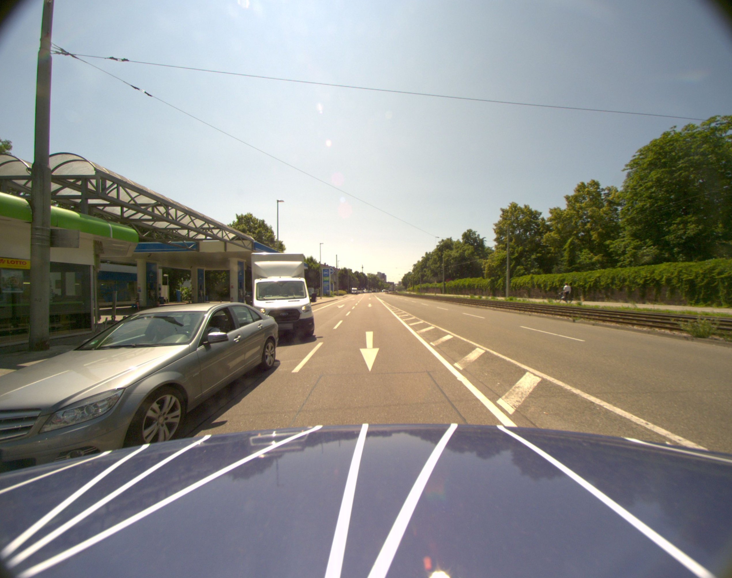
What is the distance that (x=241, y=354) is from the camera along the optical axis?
424 centimetres

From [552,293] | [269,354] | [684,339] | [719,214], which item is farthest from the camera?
[552,293]

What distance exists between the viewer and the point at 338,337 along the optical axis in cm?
957

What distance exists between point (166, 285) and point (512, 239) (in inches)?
2214

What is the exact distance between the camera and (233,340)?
4.37 metres

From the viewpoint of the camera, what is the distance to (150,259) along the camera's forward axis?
2446 centimetres

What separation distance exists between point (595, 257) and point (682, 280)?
16176 millimetres

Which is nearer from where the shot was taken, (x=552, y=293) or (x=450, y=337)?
(x=450, y=337)

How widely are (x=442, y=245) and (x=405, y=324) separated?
72.7 m

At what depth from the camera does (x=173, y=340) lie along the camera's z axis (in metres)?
4.36

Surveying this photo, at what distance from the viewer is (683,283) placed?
17555 mm

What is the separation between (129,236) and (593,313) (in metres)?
23.5

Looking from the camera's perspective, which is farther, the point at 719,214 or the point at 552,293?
the point at 552,293

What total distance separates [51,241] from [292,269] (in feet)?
21.7

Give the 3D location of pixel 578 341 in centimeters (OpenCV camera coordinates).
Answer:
(650, 162, 801)

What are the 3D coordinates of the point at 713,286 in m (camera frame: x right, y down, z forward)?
(21.42, -0.14, 16.21)

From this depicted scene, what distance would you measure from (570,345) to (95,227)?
14907mm

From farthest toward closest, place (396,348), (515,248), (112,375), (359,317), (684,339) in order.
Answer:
(515,248), (359,317), (684,339), (396,348), (112,375)

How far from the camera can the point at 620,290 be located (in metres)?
22.1

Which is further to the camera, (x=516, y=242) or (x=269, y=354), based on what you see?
(x=516, y=242)

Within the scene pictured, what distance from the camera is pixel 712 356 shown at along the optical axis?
6.20m

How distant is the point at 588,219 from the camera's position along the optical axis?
119 ft

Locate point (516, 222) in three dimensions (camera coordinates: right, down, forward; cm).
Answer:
(2386, -1051, 4181)
